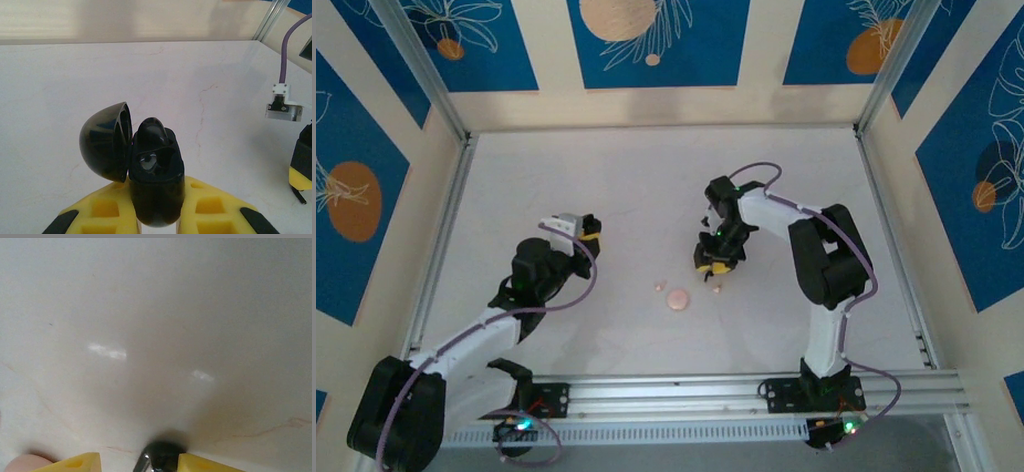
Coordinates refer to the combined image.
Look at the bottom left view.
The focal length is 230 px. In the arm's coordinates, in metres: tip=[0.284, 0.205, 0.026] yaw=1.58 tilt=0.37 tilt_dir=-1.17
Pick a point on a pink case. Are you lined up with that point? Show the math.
Pink case: at (28, 464)
Where the gripper would land: (147, 444)
Error right in the picture ~ -0.073 m
Error up in the picture ~ -0.042 m
Picture right, in the arm's axes = (cos(yaw), sin(yaw)) = (cos(1.58), sin(1.58)) = (-0.009, 1.000)
Picture up, in the arm's axes = (-sin(yaw), cos(yaw)) = (-1.000, -0.009)
Move = error right * picture right + error up * picture up = -0.073 * (-0.009, 1.000) + (-0.042) * (-1.000, -0.009) = (0.043, -0.073) m
New position = tip + move = (0.284, 0.205) + (0.043, -0.073) = (0.327, 0.132) m
Distance to move = sqrt(0.043**2 + (-0.073)**2) = 0.085 m
Lined up (within 0.02 m)? 0.085 >= 0.02, so no
